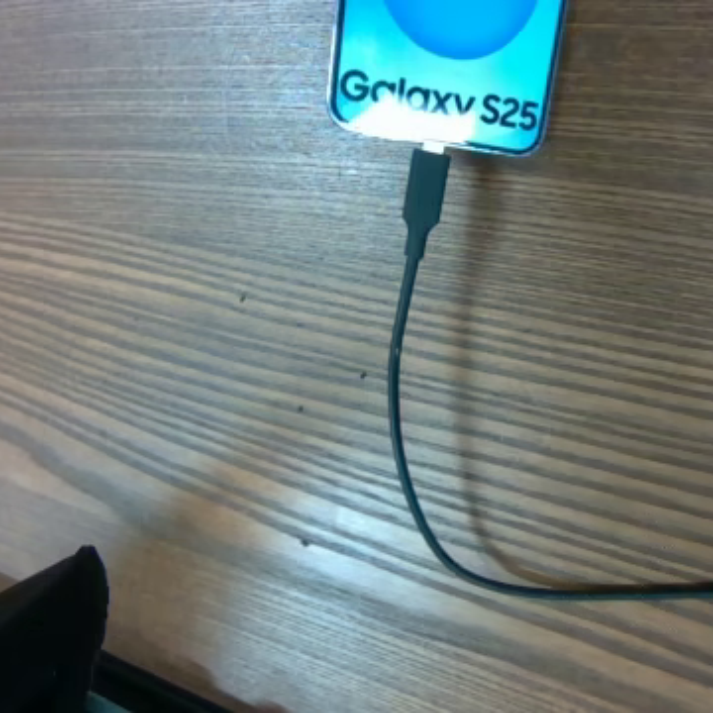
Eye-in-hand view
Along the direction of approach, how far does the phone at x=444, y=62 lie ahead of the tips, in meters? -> ~0.139 meters
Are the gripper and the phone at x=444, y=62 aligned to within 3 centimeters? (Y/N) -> N
